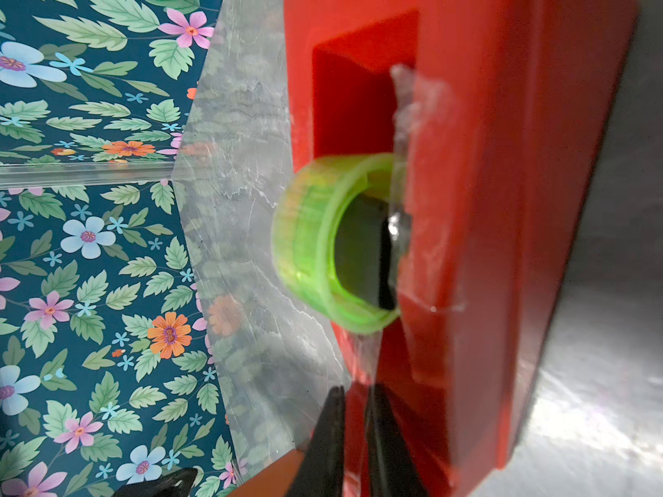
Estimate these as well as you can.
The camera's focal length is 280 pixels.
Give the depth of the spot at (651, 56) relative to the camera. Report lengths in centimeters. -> 6.1
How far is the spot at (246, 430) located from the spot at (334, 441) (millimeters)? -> 580
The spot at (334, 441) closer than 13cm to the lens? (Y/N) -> Y
